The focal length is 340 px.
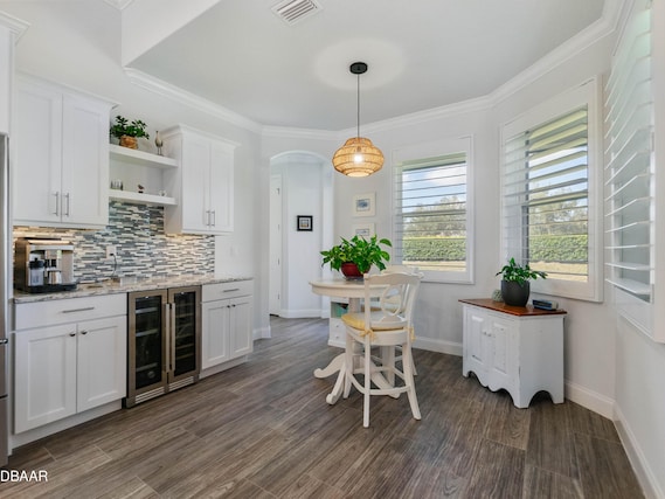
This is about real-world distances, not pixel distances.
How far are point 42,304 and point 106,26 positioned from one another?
237cm

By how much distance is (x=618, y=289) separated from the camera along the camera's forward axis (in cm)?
210

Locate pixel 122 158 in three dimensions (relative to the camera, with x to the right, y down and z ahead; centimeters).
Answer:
(-182, -79, 287)

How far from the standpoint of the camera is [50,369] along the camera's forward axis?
2.03 m

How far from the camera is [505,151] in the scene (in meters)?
3.38

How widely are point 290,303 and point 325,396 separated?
3216mm

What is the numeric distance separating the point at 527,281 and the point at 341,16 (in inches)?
99.1

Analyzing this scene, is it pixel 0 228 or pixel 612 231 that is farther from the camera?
pixel 612 231

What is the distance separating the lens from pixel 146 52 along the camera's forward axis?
108 inches

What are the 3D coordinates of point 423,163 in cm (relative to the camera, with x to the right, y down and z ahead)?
(111, -106, 411)

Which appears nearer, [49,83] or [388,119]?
[49,83]

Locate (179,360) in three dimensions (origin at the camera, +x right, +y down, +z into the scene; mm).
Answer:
(-1285, 931, 2790)

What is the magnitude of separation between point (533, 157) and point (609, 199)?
92cm

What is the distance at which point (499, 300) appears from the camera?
301cm

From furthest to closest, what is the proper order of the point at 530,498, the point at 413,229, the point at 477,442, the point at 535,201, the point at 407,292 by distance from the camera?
the point at 413,229 > the point at 535,201 > the point at 407,292 > the point at 477,442 > the point at 530,498

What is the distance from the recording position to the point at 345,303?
13.5 ft

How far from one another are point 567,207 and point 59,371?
3.83 metres

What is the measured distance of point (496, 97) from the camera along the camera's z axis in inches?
139

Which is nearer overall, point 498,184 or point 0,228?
point 0,228

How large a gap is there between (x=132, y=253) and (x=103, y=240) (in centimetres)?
27

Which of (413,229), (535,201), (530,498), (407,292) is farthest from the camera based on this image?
(413,229)

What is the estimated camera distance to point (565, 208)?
2754 mm

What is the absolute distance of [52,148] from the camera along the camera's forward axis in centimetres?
225
